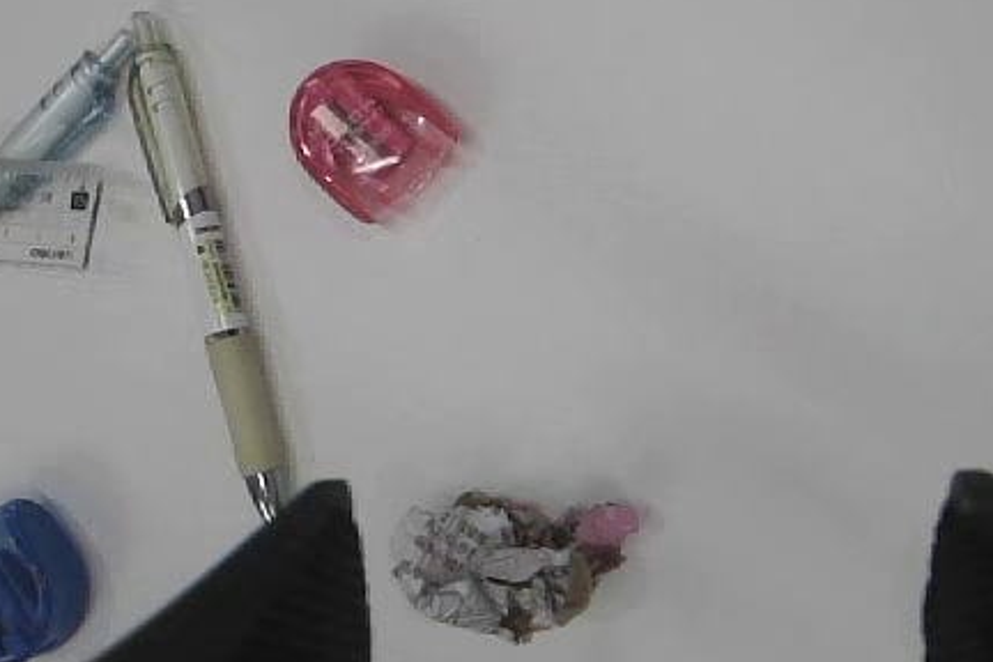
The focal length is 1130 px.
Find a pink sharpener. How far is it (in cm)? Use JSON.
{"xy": [373, 136], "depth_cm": 30.5}
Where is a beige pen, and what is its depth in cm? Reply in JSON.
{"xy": [164, 106], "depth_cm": 31.5}
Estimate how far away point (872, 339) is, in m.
0.303
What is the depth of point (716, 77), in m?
0.312
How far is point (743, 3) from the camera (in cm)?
31.3
